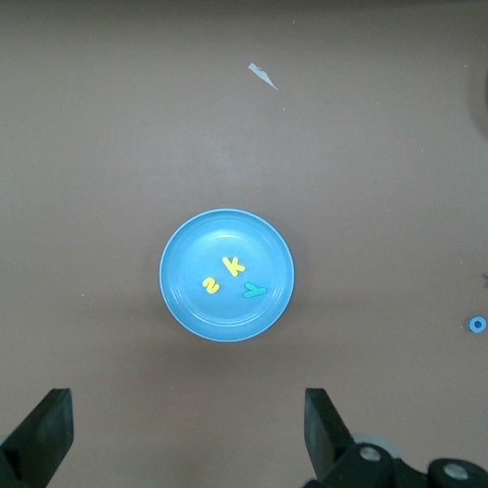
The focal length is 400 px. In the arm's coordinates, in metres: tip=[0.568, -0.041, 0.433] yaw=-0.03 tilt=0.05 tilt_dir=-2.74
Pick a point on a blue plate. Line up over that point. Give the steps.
Blue plate: pixel (226, 266)
Where the gripper would land: (220, 258)
Error right in the picture ≈ 0.008 m
Error up in the picture ≈ -0.013 m
Picture right, in the arm's axes = (cos(yaw), sin(yaw)) = (cos(-0.03), sin(-0.03)) = (1.000, -0.030)
Picture up, in the arm's axes = (-sin(yaw), cos(yaw)) = (0.030, 1.000)
Move = error right * picture right + error up * picture up = 0.008 * (1.000, -0.030) + (-0.013) * (0.030, 1.000) = (0.008, -0.013) m
New position = tip + move = (0.568, -0.041) + (0.008, -0.013) = (0.576, -0.054) m
Length of the move = sqrt(0.008^2 + (-0.013)^2) = 0.015 m
Lined up already (within 0.02 m)? 0.015 < 0.02, so yes
